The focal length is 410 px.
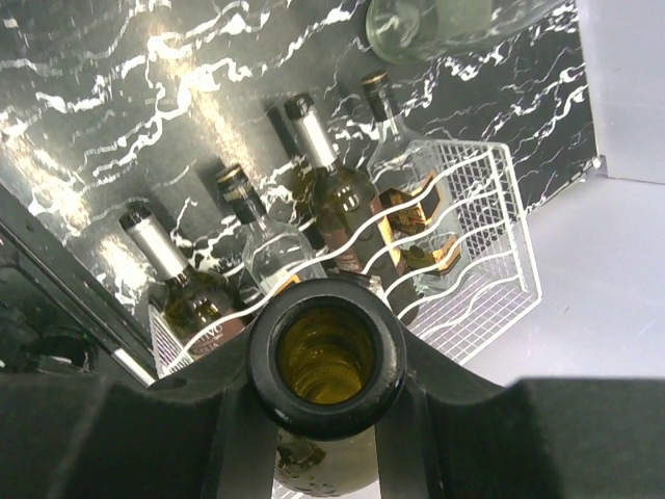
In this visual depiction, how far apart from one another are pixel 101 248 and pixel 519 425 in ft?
1.43

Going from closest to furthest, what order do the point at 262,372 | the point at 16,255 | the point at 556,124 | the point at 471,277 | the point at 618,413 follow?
the point at 618,413 < the point at 262,372 < the point at 16,255 < the point at 471,277 < the point at 556,124

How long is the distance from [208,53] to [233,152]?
95mm

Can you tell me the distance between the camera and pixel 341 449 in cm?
14.2

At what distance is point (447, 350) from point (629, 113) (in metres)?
0.47

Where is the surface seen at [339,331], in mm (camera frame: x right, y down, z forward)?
(2, 20, 103)

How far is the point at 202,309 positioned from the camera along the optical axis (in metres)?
0.39

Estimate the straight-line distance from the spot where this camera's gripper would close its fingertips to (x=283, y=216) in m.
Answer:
0.33

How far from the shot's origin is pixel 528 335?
19.95 inches

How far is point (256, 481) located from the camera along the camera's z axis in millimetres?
90

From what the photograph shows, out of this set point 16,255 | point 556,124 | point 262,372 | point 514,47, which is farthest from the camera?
point 556,124

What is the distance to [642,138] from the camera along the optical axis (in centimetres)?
61.4

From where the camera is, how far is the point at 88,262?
0.40 meters

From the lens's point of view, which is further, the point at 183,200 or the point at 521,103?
the point at 521,103

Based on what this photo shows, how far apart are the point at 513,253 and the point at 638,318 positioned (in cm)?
16.3

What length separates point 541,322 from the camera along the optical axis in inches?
20.22

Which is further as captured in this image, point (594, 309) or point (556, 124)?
point (556, 124)

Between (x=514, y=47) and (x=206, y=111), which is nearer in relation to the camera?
(x=206, y=111)

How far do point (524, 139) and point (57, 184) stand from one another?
0.59 meters

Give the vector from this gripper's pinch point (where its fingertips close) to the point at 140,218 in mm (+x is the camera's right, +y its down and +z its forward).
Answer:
(-167, -50, 207)

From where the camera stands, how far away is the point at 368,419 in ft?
0.27

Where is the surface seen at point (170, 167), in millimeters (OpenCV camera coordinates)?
(-161, -85, 404)

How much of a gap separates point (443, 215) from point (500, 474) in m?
0.43

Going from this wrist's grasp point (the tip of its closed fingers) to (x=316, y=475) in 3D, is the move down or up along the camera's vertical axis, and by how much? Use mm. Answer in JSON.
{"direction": "down", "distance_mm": 59}

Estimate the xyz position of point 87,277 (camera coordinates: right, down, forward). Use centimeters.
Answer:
(-24.4, 2.3, 40.2)

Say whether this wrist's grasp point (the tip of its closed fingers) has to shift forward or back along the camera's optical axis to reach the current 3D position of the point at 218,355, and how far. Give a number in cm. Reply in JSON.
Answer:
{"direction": "back", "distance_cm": 5.7}

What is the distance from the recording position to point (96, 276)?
40.3cm
